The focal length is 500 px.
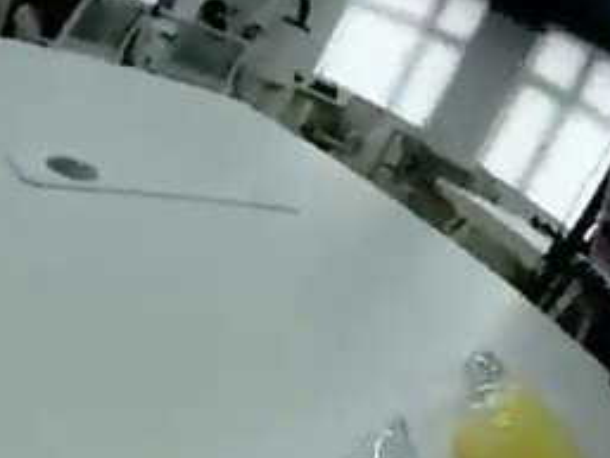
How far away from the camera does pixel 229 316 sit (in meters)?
0.27

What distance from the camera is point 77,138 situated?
417 mm

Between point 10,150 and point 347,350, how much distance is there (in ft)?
0.92

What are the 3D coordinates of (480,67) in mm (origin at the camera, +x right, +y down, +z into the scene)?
(1838, -1684, 4806)

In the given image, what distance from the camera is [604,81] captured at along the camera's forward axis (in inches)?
163.42

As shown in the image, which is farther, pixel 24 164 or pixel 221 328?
pixel 24 164

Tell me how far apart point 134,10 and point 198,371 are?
261.4cm

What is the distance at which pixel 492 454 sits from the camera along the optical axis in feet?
0.78

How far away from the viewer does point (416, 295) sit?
48.6 cm

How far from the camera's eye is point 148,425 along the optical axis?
17.1 cm

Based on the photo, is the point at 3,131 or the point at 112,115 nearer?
the point at 3,131

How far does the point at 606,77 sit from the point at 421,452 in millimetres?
5136

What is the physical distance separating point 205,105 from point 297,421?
30.32 inches

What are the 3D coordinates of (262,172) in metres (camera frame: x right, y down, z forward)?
(-0.051, -0.070, 0.612)

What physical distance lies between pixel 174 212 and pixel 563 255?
877 mm

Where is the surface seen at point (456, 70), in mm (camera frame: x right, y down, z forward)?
(1611, -1673, 4928)

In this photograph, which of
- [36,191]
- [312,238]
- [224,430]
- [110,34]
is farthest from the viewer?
[110,34]

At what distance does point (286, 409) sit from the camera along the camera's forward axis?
0.22 metres

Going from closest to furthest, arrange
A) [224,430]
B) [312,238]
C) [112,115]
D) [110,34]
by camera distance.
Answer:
[224,430] < [312,238] < [112,115] < [110,34]

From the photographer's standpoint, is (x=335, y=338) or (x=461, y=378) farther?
(x=461, y=378)

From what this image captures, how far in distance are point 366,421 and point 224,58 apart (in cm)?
304.5

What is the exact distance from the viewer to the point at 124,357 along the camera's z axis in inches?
7.81

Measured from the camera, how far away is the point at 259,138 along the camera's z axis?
0.82 m
